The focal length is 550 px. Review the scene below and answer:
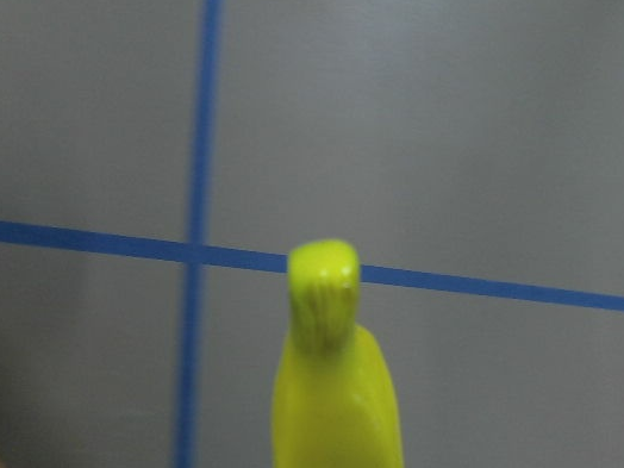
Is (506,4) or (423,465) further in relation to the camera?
(506,4)

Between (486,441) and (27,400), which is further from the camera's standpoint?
(486,441)

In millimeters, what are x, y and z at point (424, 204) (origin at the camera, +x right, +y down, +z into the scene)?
(69, -18, 343)

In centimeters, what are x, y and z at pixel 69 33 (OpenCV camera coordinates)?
(-12.3, -10.1, 28.0)

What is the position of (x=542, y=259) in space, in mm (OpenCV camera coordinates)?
(153, 17, 370)

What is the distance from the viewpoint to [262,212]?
12.03 inches

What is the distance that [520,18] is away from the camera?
387mm

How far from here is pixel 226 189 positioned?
300mm

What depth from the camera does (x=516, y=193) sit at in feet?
1.210

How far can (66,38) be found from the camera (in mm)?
280

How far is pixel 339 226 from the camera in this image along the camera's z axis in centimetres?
32.1

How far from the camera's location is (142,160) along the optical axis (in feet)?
0.938

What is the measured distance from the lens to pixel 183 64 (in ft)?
0.983

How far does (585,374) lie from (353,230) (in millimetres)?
192

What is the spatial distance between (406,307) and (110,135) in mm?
192

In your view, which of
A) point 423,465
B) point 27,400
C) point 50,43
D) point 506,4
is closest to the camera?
point 27,400

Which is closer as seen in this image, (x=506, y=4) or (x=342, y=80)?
(x=342, y=80)

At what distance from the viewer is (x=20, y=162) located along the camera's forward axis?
0.870 feet

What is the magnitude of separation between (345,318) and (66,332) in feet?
0.604

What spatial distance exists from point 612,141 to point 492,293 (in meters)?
0.155

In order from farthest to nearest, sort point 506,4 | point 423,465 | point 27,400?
point 506,4
point 423,465
point 27,400

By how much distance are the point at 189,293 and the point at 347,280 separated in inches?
6.80

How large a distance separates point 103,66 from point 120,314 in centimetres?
12.8
